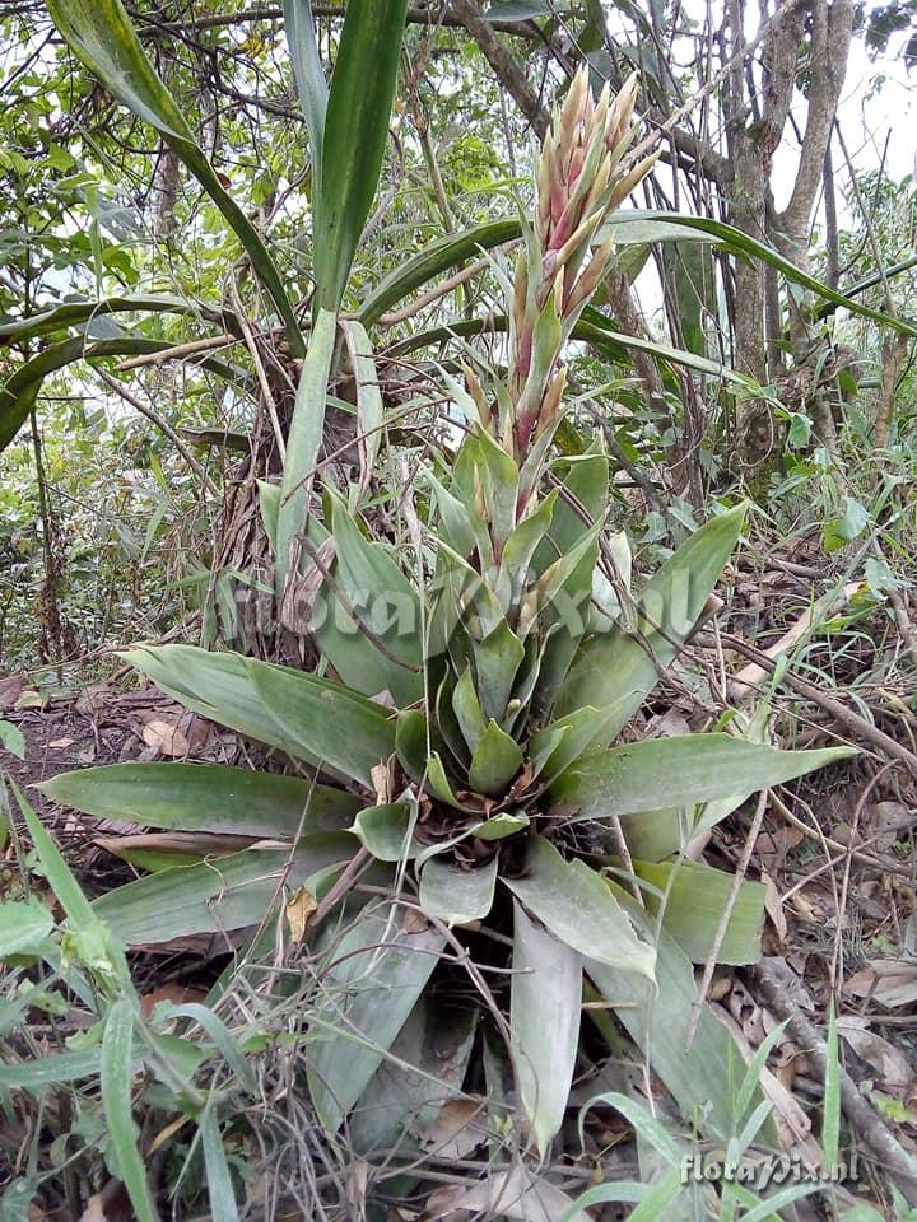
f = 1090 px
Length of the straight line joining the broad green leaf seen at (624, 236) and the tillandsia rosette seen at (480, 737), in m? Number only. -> 0.586
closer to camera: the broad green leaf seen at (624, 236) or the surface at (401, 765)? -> surface at (401, 765)
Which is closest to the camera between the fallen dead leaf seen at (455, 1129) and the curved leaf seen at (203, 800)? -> fallen dead leaf
